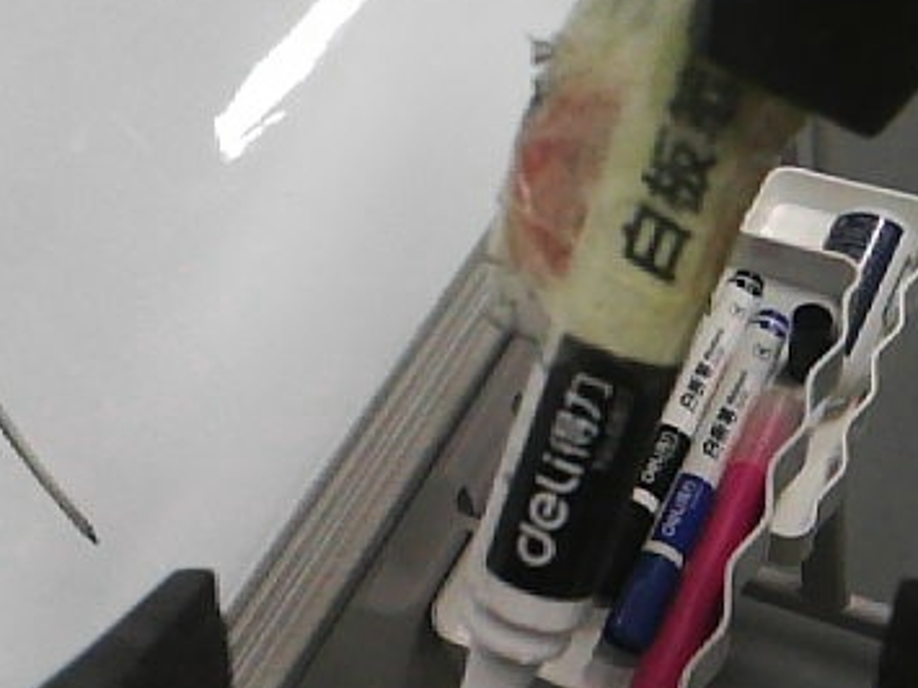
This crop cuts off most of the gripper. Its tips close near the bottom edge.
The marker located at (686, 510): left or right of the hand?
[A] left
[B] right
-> [B]
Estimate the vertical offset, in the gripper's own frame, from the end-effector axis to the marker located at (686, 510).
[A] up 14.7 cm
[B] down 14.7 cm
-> [B]
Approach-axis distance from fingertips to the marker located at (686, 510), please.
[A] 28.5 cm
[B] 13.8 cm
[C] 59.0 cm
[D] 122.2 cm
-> [A]
